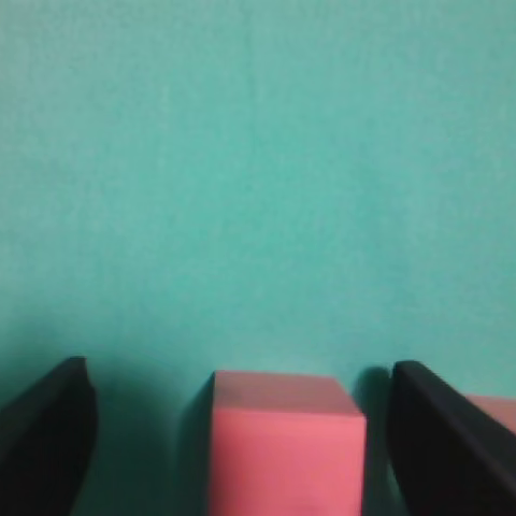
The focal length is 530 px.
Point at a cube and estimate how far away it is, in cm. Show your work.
Pixel: (288, 432)
Edges: (210, 443), (363, 448)
Size in pixels = sqrt((363 - 210)**2 + (448 - 443)**2) = 153 px
Actual size ~ 2.9 cm
Depth = focal length * actual size / size in pixels = 530 * 2.9 / 153 = 10.0 cm
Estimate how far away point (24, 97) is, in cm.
13.1
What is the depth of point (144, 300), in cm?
13.1
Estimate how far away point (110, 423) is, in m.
0.131
